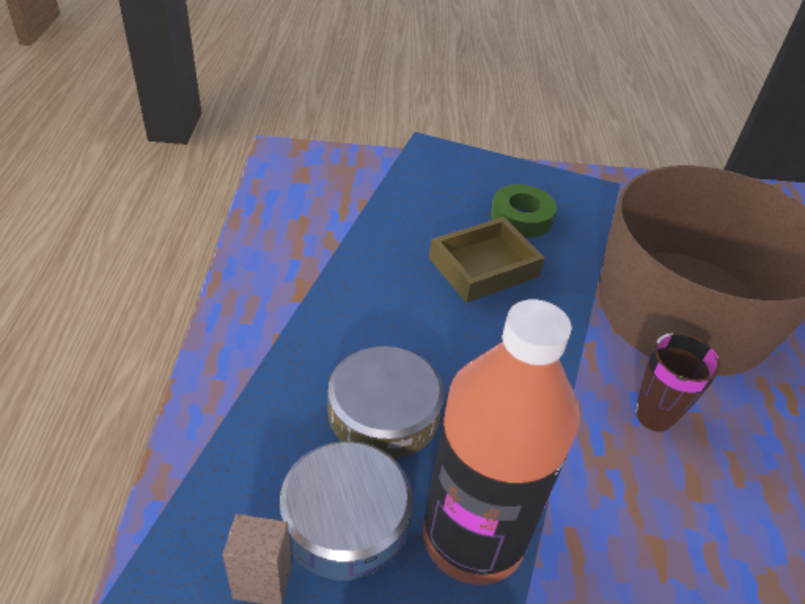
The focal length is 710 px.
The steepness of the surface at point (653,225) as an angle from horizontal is 83 deg.
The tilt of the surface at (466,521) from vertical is 0 deg.
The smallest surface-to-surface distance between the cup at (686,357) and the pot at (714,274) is 27 mm.
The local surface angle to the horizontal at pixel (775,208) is 88 deg.
